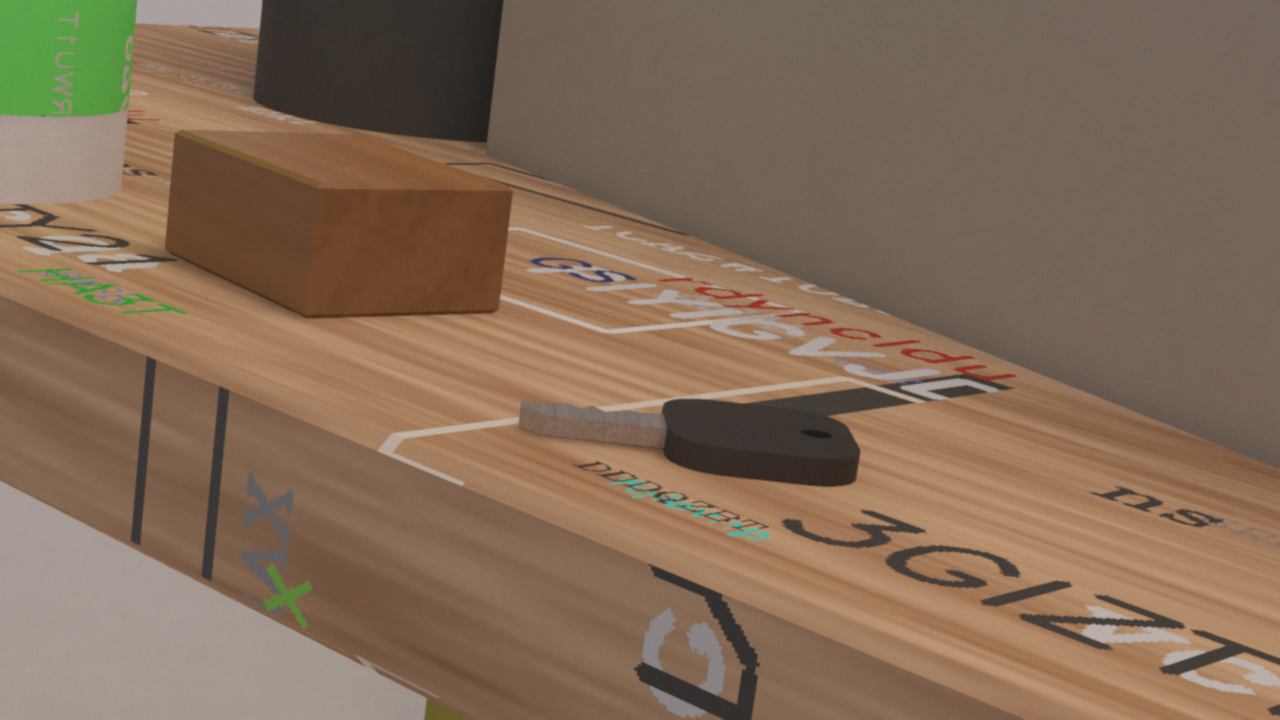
the spot at pixel (145,41) to the block at (337,224) straight line - 0.342 metres
camera depth of the block at (337,224) - 0.331 metres
camera-to-key at (718,438) distance - 0.282 metres
real distance the spot at pixel (1075,260) to the key at (718,438) - 0.097 metres
the spot at pixel (1046,162) depth (from camera) - 0.361 metres
depth to the spot at pixel (1075,260) - 0.356 metres
estimated depth of the spot at pixel (95,76) - 0.395 metres
